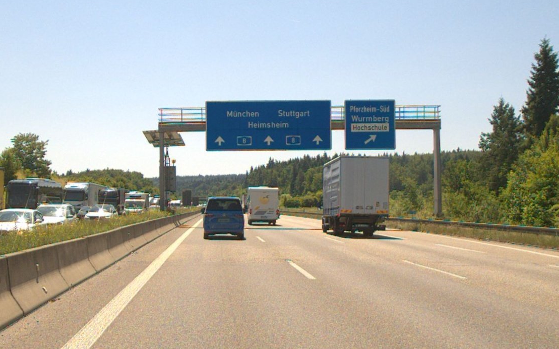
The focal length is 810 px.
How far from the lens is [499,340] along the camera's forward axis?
923cm

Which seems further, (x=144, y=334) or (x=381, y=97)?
(x=381, y=97)

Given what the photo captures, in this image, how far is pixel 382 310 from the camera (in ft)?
38.3

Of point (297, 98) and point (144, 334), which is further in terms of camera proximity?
point (297, 98)

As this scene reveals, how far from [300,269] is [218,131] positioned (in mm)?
41319

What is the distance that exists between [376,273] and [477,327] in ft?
26.5

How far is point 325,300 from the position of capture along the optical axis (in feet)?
42.5

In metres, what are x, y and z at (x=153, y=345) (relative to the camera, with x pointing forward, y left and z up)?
(8.59, 1.34, -1.74)

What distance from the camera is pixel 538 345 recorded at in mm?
8822

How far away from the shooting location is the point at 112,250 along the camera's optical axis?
70.3 feet

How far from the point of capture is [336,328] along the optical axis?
9976 mm

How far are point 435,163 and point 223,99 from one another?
1641cm

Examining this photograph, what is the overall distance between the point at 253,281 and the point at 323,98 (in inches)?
1795

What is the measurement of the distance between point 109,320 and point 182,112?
50.7 meters

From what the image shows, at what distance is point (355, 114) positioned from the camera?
6078 centimetres

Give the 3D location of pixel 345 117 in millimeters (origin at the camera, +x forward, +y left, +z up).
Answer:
(60726, -4853, 4010)

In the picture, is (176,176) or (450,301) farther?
(176,176)

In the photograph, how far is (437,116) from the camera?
61559 mm

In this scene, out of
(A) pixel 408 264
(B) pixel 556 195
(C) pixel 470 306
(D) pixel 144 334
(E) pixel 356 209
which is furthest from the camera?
(B) pixel 556 195

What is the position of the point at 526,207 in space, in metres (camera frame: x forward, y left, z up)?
(46.64, -13.86, -1.79)

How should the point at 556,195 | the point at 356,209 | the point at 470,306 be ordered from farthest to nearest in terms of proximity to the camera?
the point at 556,195, the point at 356,209, the point at 470,306

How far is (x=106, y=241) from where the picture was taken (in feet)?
67.8

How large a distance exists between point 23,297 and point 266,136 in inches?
1944
